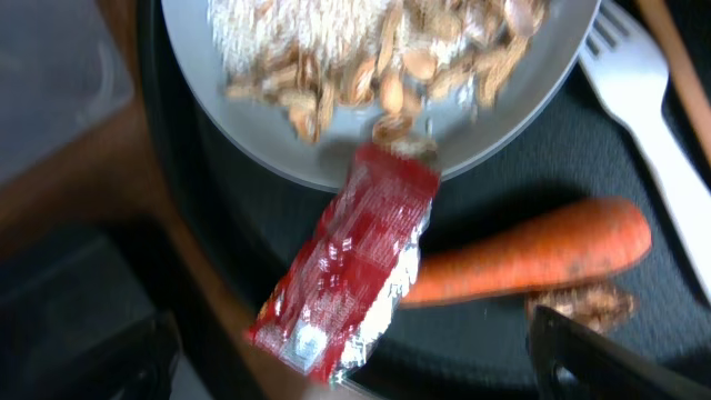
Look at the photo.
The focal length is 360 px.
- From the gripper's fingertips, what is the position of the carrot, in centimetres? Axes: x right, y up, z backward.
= 9.4, 1.6, -5.3
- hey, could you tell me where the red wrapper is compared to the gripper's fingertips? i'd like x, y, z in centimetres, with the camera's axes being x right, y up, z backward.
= 0.6, 1.4, -4.9
